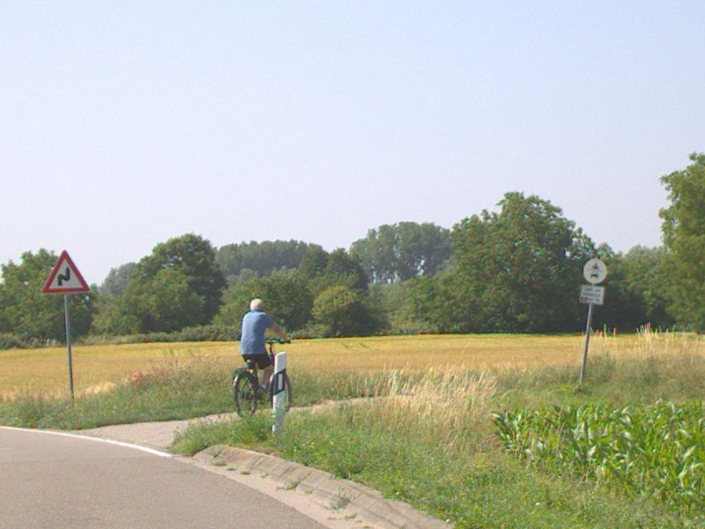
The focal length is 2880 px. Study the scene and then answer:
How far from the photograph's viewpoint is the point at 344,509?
883 inches

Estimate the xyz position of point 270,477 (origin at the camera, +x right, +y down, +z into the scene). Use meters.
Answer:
(-0.76, 1.97, 26.79)

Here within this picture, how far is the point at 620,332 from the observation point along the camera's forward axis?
51115 millimetres

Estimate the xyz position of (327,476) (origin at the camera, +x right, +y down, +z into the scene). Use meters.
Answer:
(-0.22, 1.86, 25.34)

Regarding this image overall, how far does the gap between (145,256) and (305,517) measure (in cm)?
2809

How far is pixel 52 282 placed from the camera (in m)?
49.3

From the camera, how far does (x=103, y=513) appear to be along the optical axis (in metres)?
22.0

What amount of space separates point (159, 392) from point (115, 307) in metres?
4.30

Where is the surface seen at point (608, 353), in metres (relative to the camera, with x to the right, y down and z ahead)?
(4.53, 1.56, 50.76)

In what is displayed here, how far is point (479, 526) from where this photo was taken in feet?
59.5

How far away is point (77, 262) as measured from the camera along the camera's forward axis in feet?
161

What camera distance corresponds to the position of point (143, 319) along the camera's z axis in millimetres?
49271

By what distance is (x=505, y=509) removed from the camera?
754 inches

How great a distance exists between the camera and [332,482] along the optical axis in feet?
81.8

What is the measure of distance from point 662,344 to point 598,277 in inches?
133
